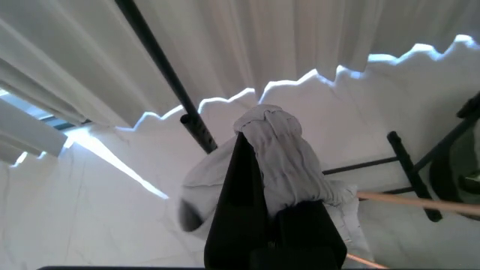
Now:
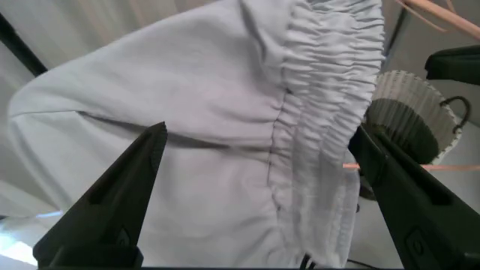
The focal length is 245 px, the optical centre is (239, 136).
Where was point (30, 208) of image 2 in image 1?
[110, 119]
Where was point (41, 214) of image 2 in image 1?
[118, 127]
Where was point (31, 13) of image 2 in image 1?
out of view
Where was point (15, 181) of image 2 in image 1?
[100, 94]
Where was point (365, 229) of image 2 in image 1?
[440, 243]
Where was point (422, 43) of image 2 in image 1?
out of view
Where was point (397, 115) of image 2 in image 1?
out of view
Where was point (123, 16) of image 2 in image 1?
out of view
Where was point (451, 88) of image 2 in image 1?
out of view
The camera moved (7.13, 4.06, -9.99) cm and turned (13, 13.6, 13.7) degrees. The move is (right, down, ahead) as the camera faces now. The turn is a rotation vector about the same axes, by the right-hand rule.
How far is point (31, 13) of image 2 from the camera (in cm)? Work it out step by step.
In image 1: out of view, so can't triangulate
Depth by eye ≈ 80.2 cm
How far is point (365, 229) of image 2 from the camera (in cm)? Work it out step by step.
In image 1: (440, 243)
Lens distortion: small
Corrected for the turn = (440, 243) rotated by (-13, -13.6, -13.7) degrees = (395, 248)
Parallax in x = 395 - 365 = 30 px
Pixels from centre = 395 - 239 = 156 px
Depth = (focal length × move right - pixels from centre × move ahead) / parallax = (245 × 7.13 - 156 × (-9.99)) / 30 = (1746.85 - (-1558.44)) / 30 = 3305.29 / 30 = 110.2 cm
